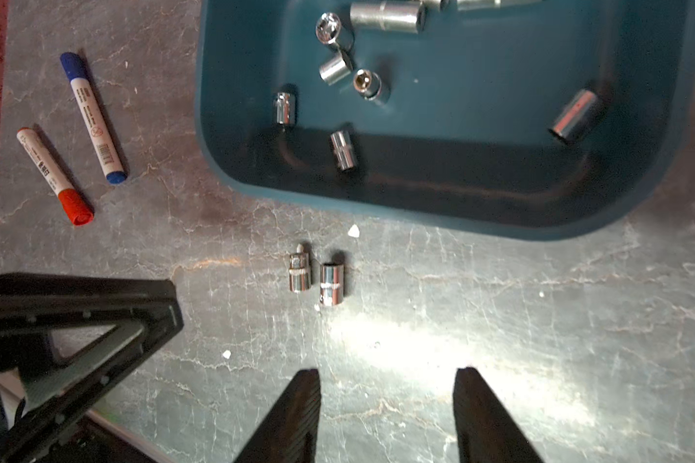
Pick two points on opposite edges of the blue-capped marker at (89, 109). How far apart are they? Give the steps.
Real size ≈ 14.6 cm
Edges: (68, 52), (118, 183)
Apparent size = √((118 − 68)² + (183 − 52)²) = 140 px
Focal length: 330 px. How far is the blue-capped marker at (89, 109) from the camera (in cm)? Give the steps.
Depth = focal length × real size ÷ apparent size = 330 × 14.6 ÷ 140 = 34.4 cm
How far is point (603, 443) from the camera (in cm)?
18.5
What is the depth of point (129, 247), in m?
0.328
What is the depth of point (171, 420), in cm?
31.0
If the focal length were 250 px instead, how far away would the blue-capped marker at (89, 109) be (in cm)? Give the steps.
Depth = focal length × real size ÷ apparent size = 250 × 14.6 ÷ 140 = 26.1 cm
